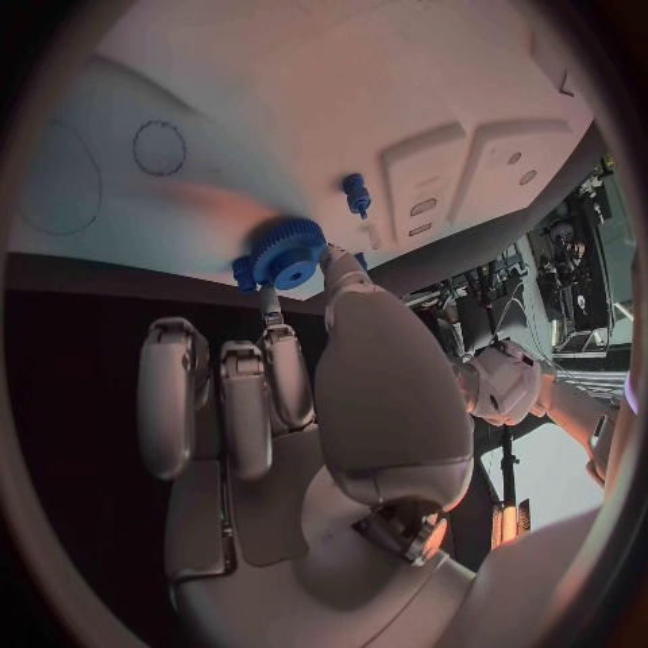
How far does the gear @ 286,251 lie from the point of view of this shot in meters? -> 0.122
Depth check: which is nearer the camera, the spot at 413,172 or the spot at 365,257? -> spot at 413,172
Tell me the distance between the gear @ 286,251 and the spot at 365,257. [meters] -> 0.117
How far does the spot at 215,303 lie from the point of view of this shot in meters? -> 0.220
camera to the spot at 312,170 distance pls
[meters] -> 0.084
